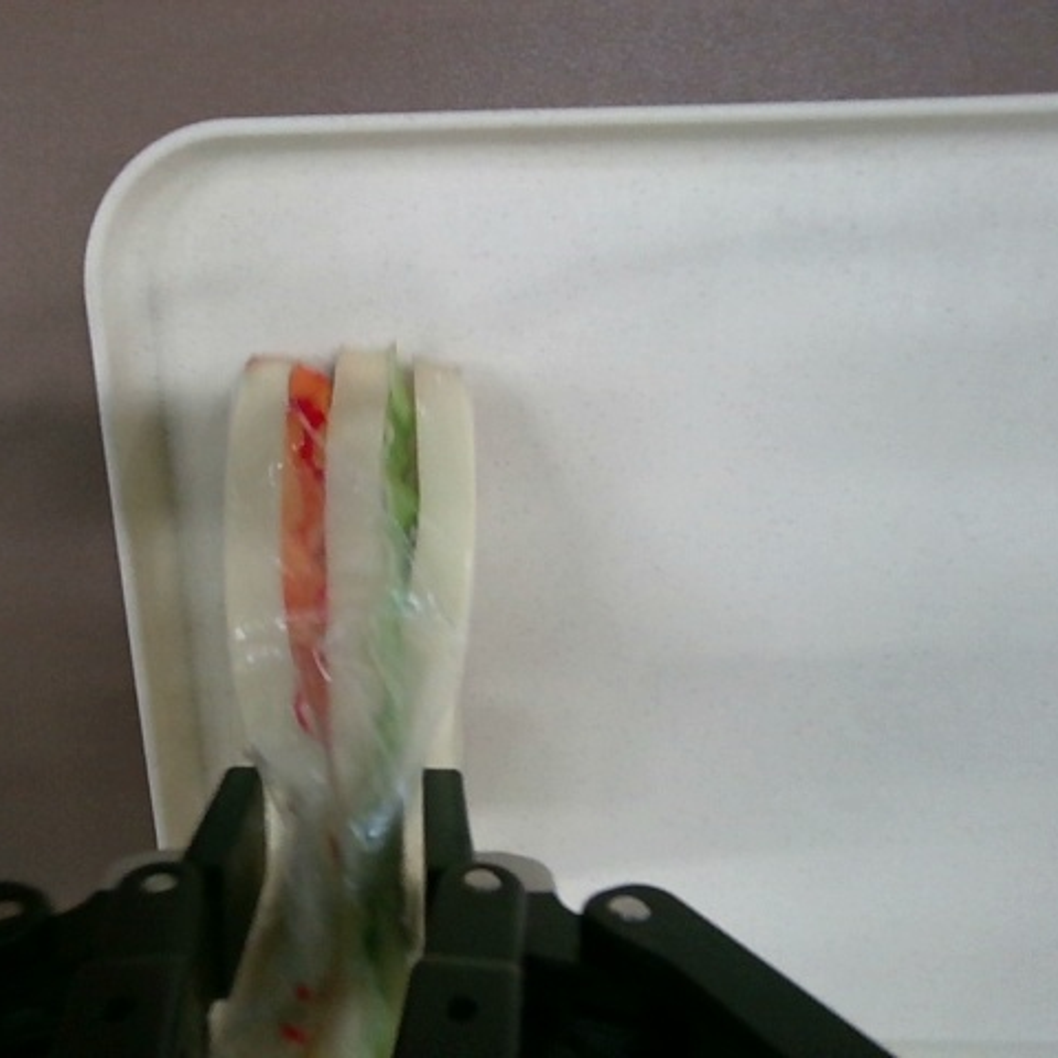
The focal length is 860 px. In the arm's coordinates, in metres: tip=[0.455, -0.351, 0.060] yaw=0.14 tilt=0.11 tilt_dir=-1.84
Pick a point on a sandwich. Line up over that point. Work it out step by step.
Sandwich: at (349, 574)
Going straight down, the gripper lands at: (346, 814)
Offset right in the image ≈ 0.003 m
Offset up in the image ≈ 0.049 m
Image right, in the arm's axes = (cos(yaw), sin(yaw)) = (cos(0.14), sin(0.14)) = (0.990, 0.140)
Image up, in the arm's axes = (-sin(yaw), cos(yaw)) = (-0.140, 0.990)
Move = offset right × image right + offset up × image up = 0.003 × (0.990, 0.140) + 0.049 × (-0.140, 0.990) = (-0.004, 0.049) m
Goal = tip + move = (0.455, -0.351) + (-0.004, 0.049) = (0.451, -0.302) m
Distance to move = √((-0.004)² + 0.049²) = 0.049 m
Lined up before moving (within 0.02 m)? 0.049 ≥ 0.02, so no
